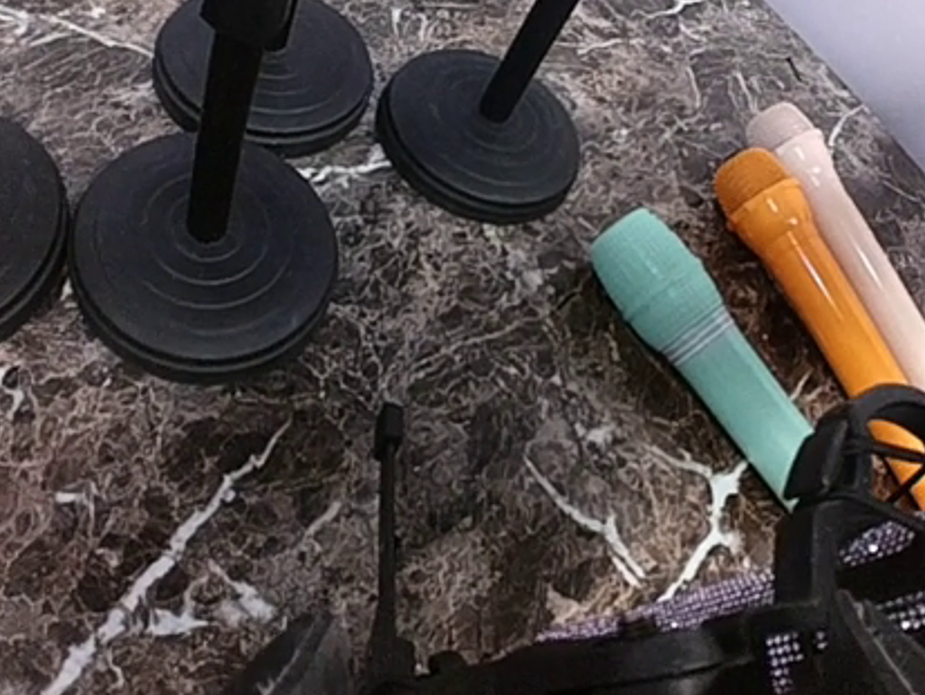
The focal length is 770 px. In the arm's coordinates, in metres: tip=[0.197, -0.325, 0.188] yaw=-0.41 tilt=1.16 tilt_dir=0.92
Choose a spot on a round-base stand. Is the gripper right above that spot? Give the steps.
Round-base stand: pixel (493, 173)
Spot straight below the gripper: (586, 653)
Error right in the image ≈ 0.038 m (measured in the arm's xy plane; from this camera angle, the point appears left of the landing spot)
Error up in the image ≈ 0.240 m
Image right, in the arm's axes = (cos(yaw), sin(yaw)) = (cos(-0.41), sin(-0.41)) = (0.917, -0.399)
Image up, in the arm's axes = (-sin(yaw), cos(yaw)) = (0.399, 0.917)
Move = error right × image right + error up × image up = 0.038 × (0.917, -0.399) + 0.240 × (0.399, 0.917) = (0.131, 0.205) m
New position = tip + move = (0.197, -0.325) + (0.131, 0.205) = (0.328, -0.120) m
Distance to move = √(0.131² + 0.205²) = 0.243 m
Lined up (within 0.02 m)? 0.243 ≥ 0.02, so no
